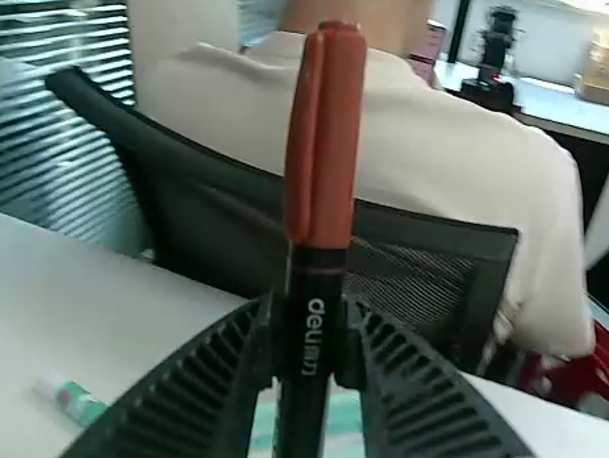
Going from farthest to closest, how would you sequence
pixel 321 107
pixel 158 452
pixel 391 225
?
pixel 391 225 → pixel 321 107 → pixel 158 452

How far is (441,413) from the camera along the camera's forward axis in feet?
0.30

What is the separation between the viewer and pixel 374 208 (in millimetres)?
450

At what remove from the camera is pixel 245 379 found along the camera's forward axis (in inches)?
4.16

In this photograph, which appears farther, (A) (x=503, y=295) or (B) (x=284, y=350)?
(A) (x=503, y=295)

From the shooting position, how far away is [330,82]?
118 mm

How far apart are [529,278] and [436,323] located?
0.10m

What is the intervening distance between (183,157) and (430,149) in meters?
0.20

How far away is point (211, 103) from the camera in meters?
0.55

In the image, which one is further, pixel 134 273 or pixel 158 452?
pixel 134 273

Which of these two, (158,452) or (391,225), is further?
(391,225)

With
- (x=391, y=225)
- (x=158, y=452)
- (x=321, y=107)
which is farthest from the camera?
(x=391, y=225)

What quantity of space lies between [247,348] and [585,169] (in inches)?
69.71

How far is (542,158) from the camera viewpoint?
0.51 metres

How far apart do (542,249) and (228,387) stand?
48.0 cm

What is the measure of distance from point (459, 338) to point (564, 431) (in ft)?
0.36

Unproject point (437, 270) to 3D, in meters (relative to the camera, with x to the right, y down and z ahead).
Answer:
(0.109, 0.034, 0.490)

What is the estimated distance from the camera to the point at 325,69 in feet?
0.39

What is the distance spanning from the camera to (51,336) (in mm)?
502

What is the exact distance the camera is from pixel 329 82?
0.12m

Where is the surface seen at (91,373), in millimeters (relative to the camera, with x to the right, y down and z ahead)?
(-165, 112, 475)

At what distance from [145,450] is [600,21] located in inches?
92.77

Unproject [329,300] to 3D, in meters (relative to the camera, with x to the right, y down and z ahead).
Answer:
(0.005, 0.015, 0.129)
